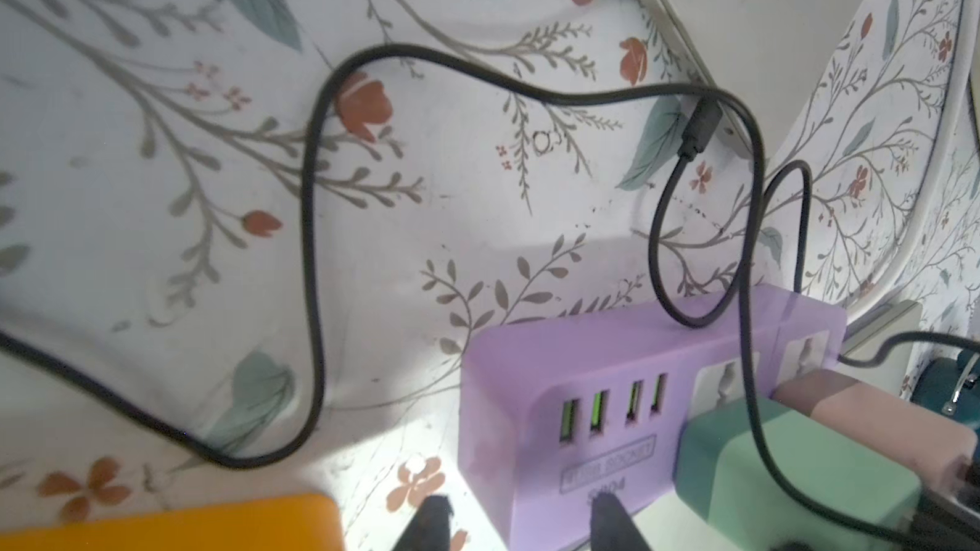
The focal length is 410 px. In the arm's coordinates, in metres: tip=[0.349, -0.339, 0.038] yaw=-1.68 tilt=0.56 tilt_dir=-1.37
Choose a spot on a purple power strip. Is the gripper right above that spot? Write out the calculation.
Purple power strip: at (536, 458)
Where the gripper would land: (520, 499)
Gap right in the picture: about 0.005 m
Gap up in the picture: about 0.009 m
Picture right, in the arm's axes = (cos(yaw), sin(yaw)) = (cos(-1.68), sin(-1.68)) = (-0.109, -0.994)
Picture up, in the arm's axes = (-sin(yaw), cos(yaw)) = (0.994, -0.109)
Move = gap right * picture right + gap up * picture up = 0.005 * (-0.109, -0.994) + 0.009 * (0.994, -0.109) = (0.008, -0.006) m
New position = tip + move = (0.349, -0.339) + (0.008, -0.006) = (0.357, -0.345) m
Length of the move = sqrt(0.008^2 + (-0.006)^2) = 0.010 m
Lined up (within 0.02 m)? 0.010 < 0.02, so yes
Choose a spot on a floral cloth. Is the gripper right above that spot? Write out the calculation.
Floral cloth: at (158, 36)
Where the gripper would land: (520, 499)
Gap right in the picture: about -0.051 m
Gap up in the picture: about 0.093 m
Picture right, in the arm's axes = (cos(yaw), sin(yaw)) = (cos(-1.68), sin(-1.68)) = (-0.109, -0.994)
Picture up, in the arm's axes = (-sin(yaw), cos(yaw)) = (0.994, -0.109)
Move = gap right * picture right + gap up * picture up = -0.051 * (-0.109, -0.994) + 0.093 * (0.994, -0.109) = (0.098, 0.041) m
New position = tip + move = (0.349, -0.339) + (0.098, 0.041) = (0.447, -0.298) m
Length of the move = sqrt(0.098^2 + 0.041^2) = 0.106 m
Lined up (within 0.02 m)? 0.106 >= 0.02, so no
